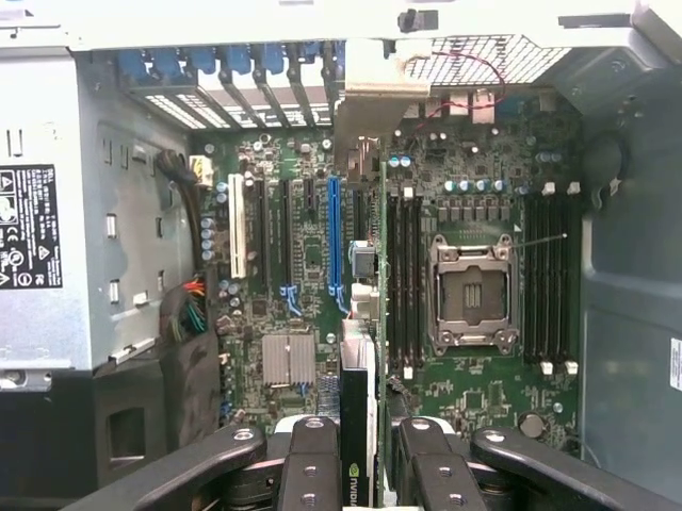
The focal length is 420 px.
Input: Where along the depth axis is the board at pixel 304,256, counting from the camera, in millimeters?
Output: 358 millimeters.
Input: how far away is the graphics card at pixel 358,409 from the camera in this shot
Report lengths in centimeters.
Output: 11.8 centimeters.
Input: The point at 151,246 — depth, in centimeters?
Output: 29.0 centimeters.
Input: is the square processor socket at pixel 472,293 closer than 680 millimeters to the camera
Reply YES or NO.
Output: YES.
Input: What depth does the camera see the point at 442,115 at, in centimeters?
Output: 33.5 centimeters.
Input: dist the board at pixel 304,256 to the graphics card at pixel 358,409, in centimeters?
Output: 24.8 centimeters.
